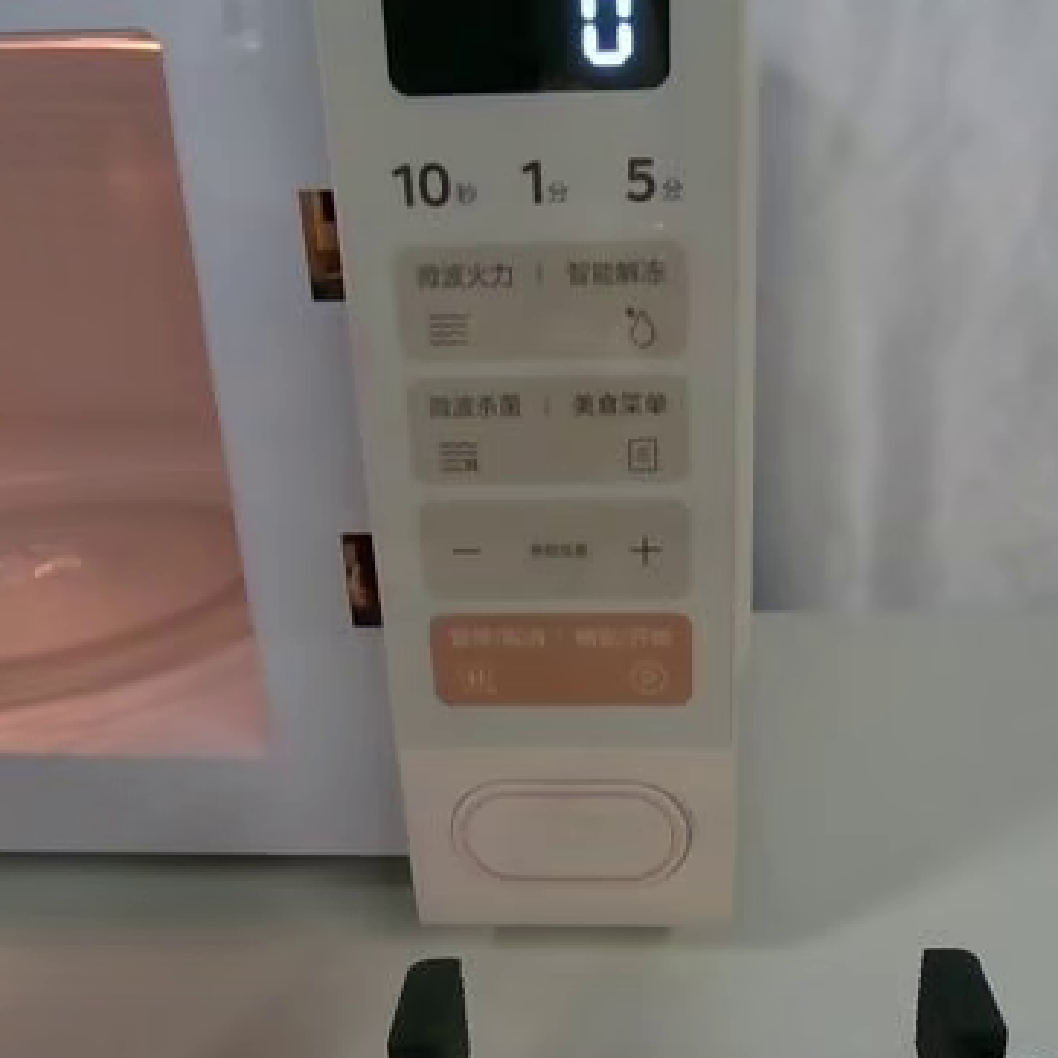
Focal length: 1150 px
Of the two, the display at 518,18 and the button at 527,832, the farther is the button.
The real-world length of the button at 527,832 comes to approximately 5.6 cm.
